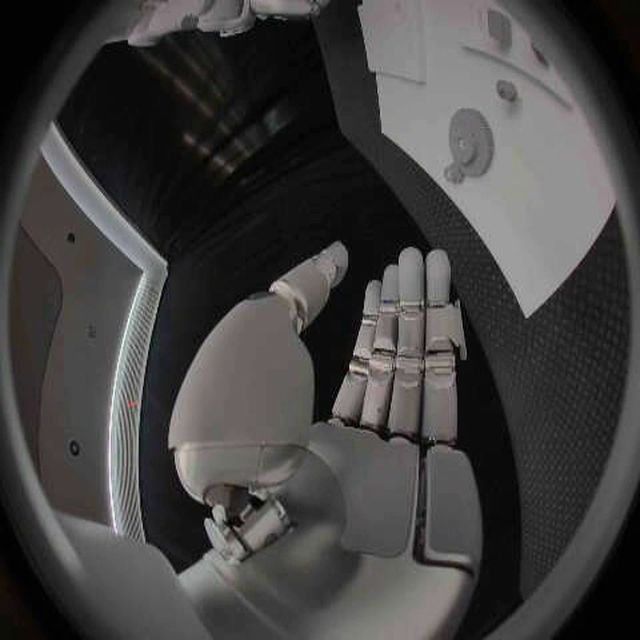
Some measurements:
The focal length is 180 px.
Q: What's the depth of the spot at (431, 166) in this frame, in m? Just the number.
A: 0.198
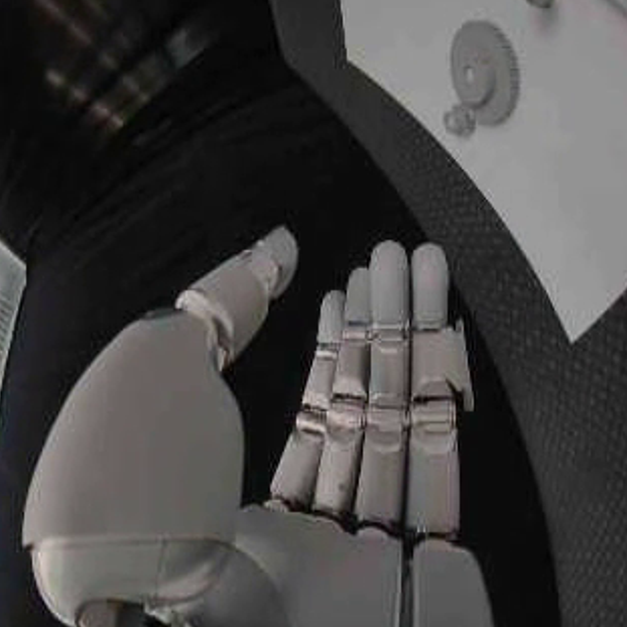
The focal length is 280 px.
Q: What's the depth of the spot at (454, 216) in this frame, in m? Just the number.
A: 0.259
